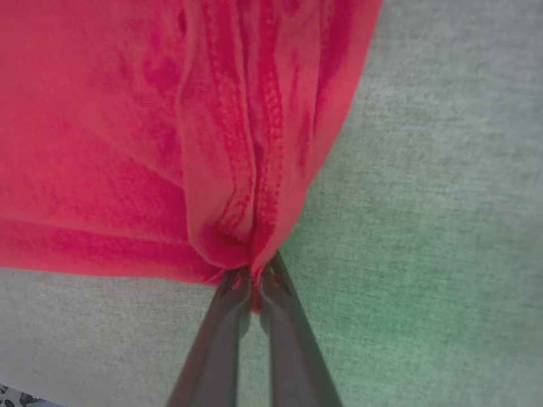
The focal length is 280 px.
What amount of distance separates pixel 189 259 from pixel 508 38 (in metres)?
0.109

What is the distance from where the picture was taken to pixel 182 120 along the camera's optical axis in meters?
0.082

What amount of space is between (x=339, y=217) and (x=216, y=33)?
0.212 feet

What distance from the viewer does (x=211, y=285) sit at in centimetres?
9.8

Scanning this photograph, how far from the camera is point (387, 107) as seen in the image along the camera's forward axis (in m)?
0.079

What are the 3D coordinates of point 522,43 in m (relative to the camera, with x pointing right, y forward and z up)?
(0.061, 0.069, 0.039)

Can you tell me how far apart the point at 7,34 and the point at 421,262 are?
0.498 ft

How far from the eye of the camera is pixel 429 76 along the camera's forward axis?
75mm

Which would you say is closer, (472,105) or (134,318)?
(472,105)

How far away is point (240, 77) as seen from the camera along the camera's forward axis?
3.06 inches

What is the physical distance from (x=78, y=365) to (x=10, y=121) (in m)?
0.116

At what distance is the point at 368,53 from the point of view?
2.95 inches

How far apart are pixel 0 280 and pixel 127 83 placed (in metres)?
0.112

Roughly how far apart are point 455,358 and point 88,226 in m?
0.136

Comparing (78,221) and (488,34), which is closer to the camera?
(488,34)

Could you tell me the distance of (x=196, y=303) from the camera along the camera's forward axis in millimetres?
104

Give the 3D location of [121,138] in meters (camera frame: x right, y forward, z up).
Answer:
(-0.049, 0.087, 0.021)

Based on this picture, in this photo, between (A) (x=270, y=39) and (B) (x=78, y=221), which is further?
(B) (x=78, y=221)

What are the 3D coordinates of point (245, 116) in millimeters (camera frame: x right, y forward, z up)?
(-8, 81, 25)

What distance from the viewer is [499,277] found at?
0.285 feet

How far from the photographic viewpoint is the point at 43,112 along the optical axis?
8.7 centimetres
